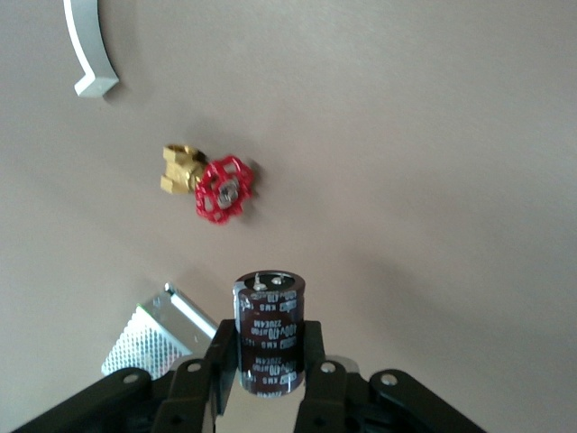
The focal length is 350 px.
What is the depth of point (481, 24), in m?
0.200
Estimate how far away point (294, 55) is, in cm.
23.8
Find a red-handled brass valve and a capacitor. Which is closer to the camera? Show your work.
Red-handled brass valve: at (219, 182), depth ≈ 24.1 cm
Capacitor: at (269, 297), depth ≈ 13.5 cm
Compare the depths: 13.5 < 24.1
Answer: capacitor
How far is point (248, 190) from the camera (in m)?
0.269
